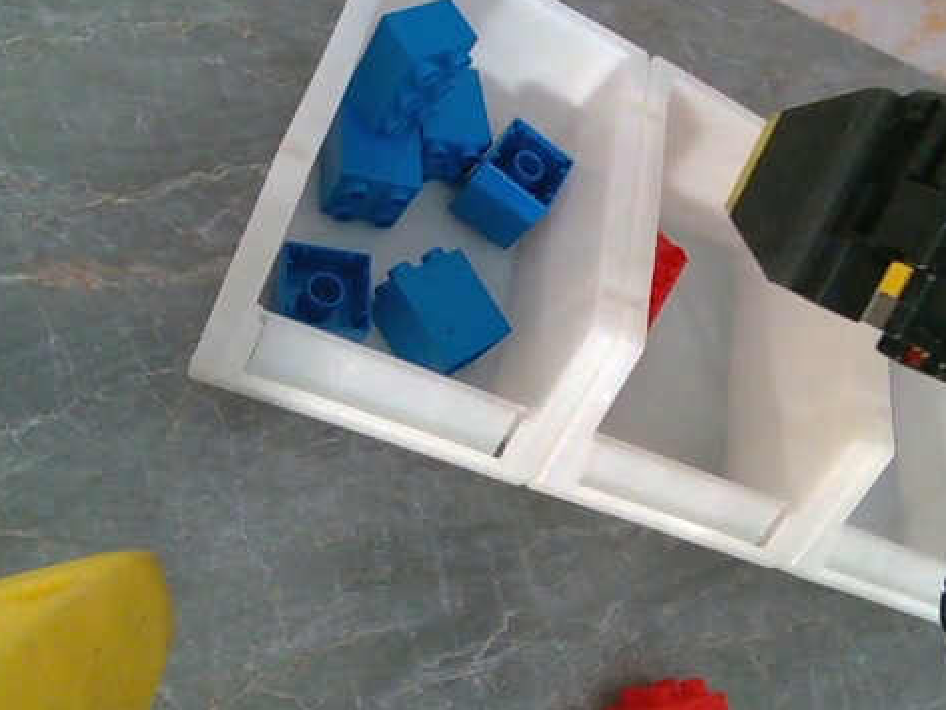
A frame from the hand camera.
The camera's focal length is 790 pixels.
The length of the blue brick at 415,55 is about 5.4 centimetres.
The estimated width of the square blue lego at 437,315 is 4.2 centimetres.
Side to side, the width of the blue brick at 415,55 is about 3.2 centimetres.
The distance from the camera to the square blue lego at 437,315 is 28.5 centimetres.
